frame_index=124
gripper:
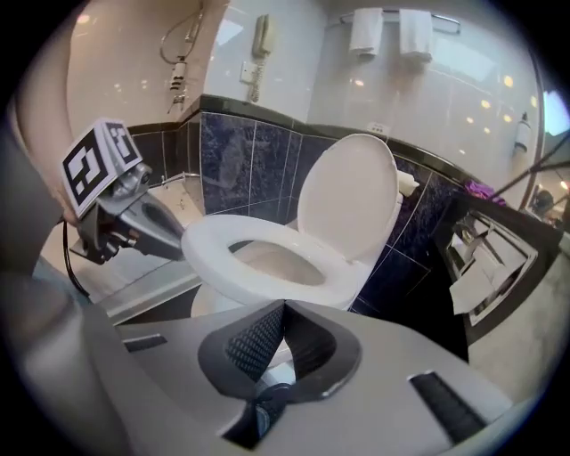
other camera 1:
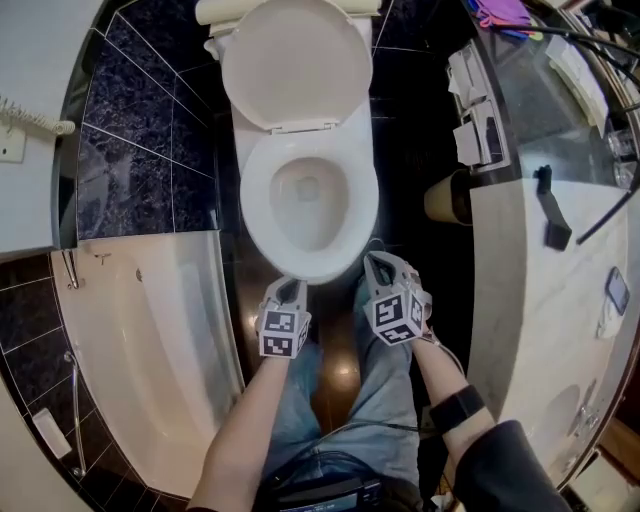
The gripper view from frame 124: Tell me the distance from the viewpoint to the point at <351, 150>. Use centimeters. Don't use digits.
forty-two centimetres

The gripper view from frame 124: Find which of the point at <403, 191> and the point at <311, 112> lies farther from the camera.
the point at <311, 112>

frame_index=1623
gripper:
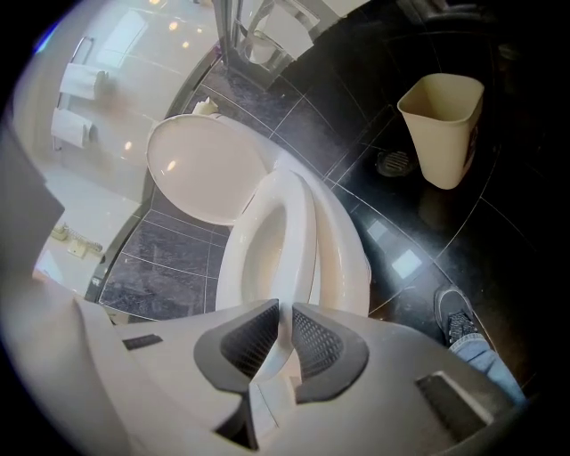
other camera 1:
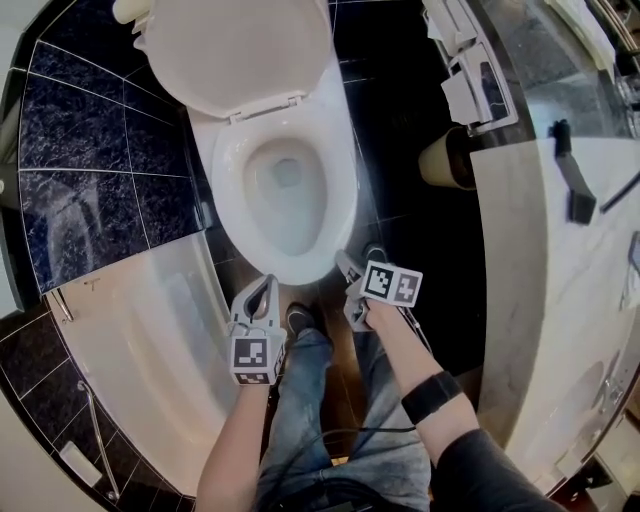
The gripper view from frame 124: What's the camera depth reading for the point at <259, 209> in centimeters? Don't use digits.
seventy-eight centimetres

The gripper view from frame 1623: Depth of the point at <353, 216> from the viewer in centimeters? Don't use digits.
fifty-nine centimetres

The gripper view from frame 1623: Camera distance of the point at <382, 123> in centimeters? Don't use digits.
fifty-seven centimetres

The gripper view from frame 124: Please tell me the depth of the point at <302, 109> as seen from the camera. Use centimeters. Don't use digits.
fifty-nine centimetres

